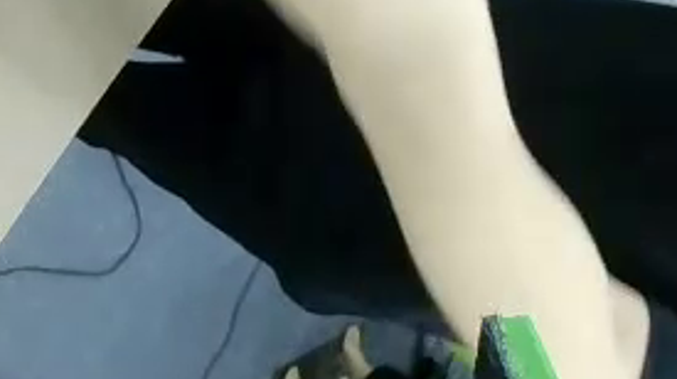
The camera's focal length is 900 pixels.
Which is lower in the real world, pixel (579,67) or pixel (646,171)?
Pixel (579,67) is lower.

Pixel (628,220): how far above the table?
It's 0.300 metres up.

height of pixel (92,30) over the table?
Its height is 0.000 metres.

